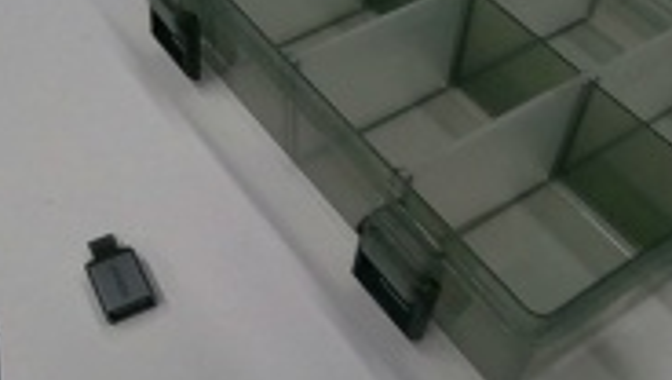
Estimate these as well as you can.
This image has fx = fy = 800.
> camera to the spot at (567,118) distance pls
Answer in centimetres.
22.2 cm.
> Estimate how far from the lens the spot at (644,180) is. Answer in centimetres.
21.5 cm.
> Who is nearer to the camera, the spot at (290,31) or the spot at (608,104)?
The spot at (608,104).
